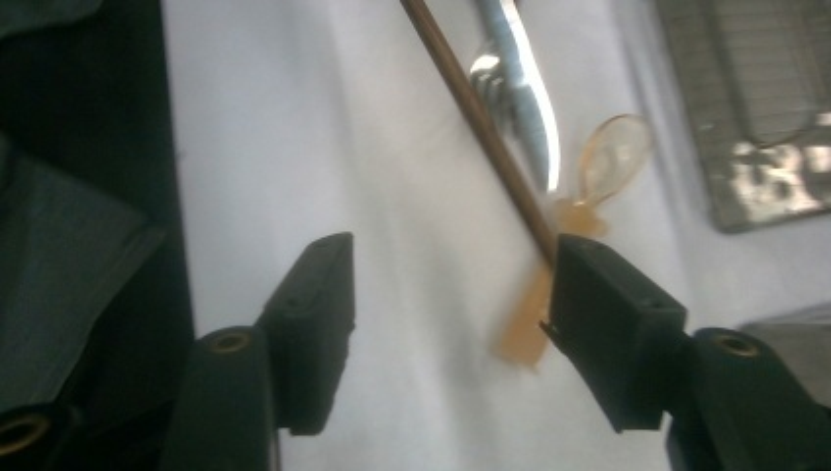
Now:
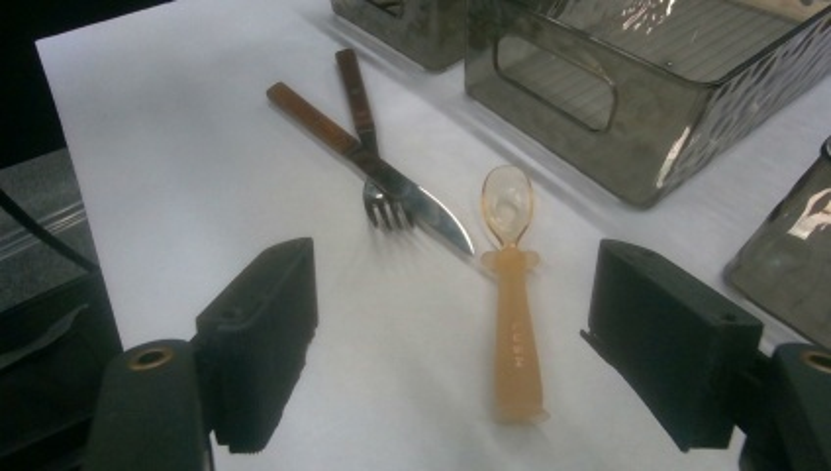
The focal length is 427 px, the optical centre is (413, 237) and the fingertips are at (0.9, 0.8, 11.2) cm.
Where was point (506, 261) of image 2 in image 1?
[575, 219]
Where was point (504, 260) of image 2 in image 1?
[575, 216]
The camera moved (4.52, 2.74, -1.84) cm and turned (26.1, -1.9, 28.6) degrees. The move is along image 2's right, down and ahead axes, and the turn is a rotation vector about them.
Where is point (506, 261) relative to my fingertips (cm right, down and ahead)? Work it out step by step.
Same point in image 1: (575, 219)
Lens distortion: small
Without the rotation = (575, 219) rotated by (-26.1, 1.9, -28.6) degrees = (618, 328)
Disparity in x = 618 - 506 = 112 px
Pixels from centre = 618 - 413 = 205 px
Depth = (focal length · move right - pixels from centre · move ahead) / disparity = (427 · 4.52 - 205 · (-1.84)) / 112 = (1930.04 - (-377.2)) / 112 = 2307.24 / 112 = 20.6 cm
Right of the camera = (x - centre x) · depth / focal length = (506 - 413) · 20.6 / 427 = 4.5 cm
Down from the camera = (y - centre y) · depth / focal length = (261 - 237) · 20.6 / 427 = 1.2 cm
From the fingertips = (right, down, depth) - fingertips = (4.5, 1.2, 20.6) - (0.9, 0.8, 11.2) = (3.6, 0.4, 9.4) cm
Would closing now pinch that exact spot? no
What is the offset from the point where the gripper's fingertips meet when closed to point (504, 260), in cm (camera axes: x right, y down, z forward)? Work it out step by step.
Same point in image 1: (575, 216)
Lens distortion: small
Without the rotation = (575, 216) rotated by (-26.1, 1.9, -28.6) degrees = (616, 326)
Disparity in x = 616 - 504 = 112 px
Pixels from centre = 616 - 413 = 203 px
Depth = (focal length · move right - pixels from centre · move ahead) / disparity = (427 · 4.52 - 203 · (-1.84)) / 112 = (1930.04 - (-373.52)) / 112 = 2303.56 / 112 = 20.6 cm
Right of the camera = (x - centre x) · depth / focal length = (504 - 413) · 20.6 / 427 = 4.4 cm
Down from the camera = (y - centre y) · depth / focal length = (260 - 237) · 20.6 / 427 = 1.1 cm
From the fingertips = (right, down, depth) - fingertips = (4.4, 1.1, 20.6) - (0.9, 0.8, 11.2) = (3.5, 0.3, 9.4) cm
Would closing now pinch that exact spot? no
